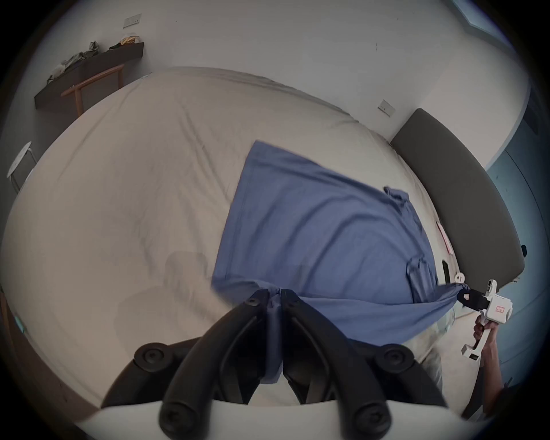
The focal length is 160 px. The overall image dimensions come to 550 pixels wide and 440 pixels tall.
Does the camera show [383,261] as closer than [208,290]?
No

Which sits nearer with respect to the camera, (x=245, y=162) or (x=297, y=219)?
(x=297, y=219)

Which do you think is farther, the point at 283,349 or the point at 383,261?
the point at 383,261

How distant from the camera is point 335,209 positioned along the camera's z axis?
30.8 cm

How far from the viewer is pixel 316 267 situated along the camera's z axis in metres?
0.228

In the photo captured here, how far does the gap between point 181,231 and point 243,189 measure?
122 mm

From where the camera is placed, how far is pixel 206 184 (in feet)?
0.802

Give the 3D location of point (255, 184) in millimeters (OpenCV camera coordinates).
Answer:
(-34, -63, 278)

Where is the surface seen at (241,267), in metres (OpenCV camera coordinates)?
(-0.042, 0.058, 0.194)

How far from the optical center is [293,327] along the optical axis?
71mm

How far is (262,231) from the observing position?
229 mm

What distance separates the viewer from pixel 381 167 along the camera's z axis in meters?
0.622

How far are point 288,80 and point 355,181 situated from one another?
3.351ft

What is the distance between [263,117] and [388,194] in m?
0.478

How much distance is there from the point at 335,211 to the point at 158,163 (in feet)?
1.125

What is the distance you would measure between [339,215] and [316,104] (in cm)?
87.7

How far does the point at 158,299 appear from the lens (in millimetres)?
141

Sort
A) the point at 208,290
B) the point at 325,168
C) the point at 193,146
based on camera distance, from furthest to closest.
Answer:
the point at 325,168, the point at 193,146, the point at 208,290

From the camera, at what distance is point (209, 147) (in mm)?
291

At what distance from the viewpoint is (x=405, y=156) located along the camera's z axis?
1027mm

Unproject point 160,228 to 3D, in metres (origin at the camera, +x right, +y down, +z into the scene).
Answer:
(-0.153, 0.010, 0.182)

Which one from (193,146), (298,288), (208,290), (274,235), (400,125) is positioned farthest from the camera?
(400,125)

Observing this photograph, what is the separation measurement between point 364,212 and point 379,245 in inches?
3.21
